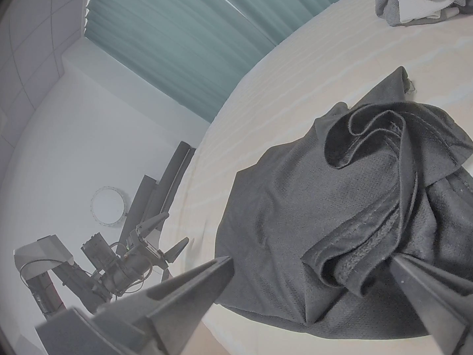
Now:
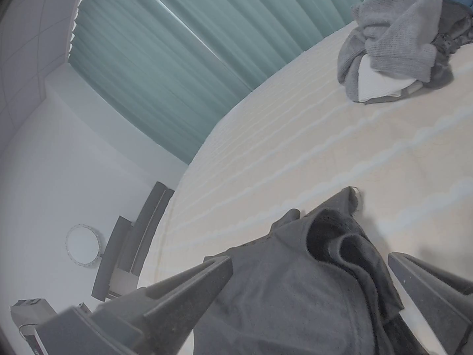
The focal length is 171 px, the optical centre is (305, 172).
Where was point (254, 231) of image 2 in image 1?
[292, 137]
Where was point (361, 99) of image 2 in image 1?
[402, 21]
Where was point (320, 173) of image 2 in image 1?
[366, 76]
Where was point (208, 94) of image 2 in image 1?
[233, 51]
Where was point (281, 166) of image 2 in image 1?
[321, 82]
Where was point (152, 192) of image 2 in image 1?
[177, 151]
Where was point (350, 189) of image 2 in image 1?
[402, 69]
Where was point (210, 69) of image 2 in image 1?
[234, 25]
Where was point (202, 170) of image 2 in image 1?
[230, 116]
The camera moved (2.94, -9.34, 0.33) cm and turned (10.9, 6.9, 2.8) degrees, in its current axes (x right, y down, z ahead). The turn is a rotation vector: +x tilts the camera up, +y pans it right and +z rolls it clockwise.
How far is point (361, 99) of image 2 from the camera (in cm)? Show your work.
Match in image 1: (402, 21)
Lens distortion: too large to triangulate
Depth by eye: about 25.3 cm
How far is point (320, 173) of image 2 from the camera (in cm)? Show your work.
Match in image 1: (366, 76)
Lens distortion: too large to triangulate
Depth by eye: about 23.7 cm
